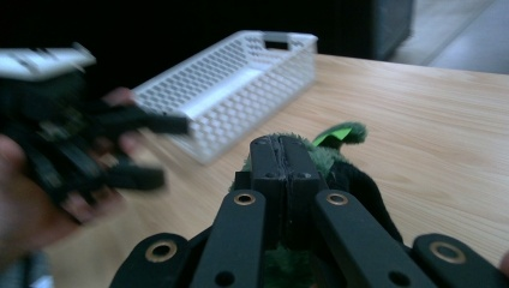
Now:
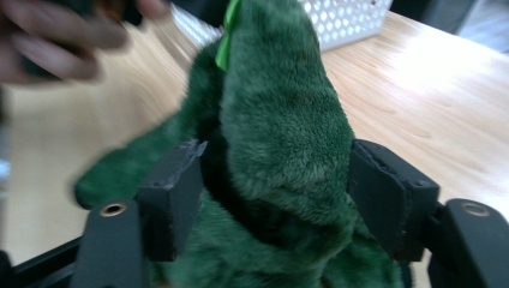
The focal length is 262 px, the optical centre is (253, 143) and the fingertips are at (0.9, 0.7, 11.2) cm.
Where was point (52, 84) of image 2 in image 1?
[80, 230]
